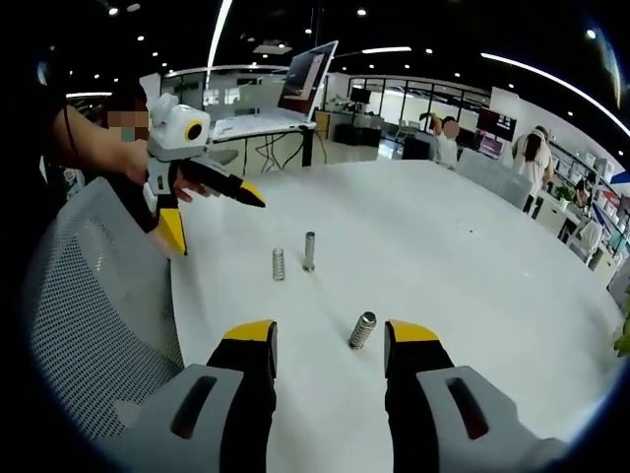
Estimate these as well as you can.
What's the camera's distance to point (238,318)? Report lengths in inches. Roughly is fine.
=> Roughly 8 inches
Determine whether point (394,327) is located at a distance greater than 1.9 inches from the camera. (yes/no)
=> Yes
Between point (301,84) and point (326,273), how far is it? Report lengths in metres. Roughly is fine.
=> Roughly 0.56 metres
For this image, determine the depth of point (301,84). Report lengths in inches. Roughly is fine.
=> Roughly 20 inches
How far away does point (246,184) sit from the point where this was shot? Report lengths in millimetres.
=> Roughly 286 millimetres
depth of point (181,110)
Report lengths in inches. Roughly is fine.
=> Roughly 7 inches
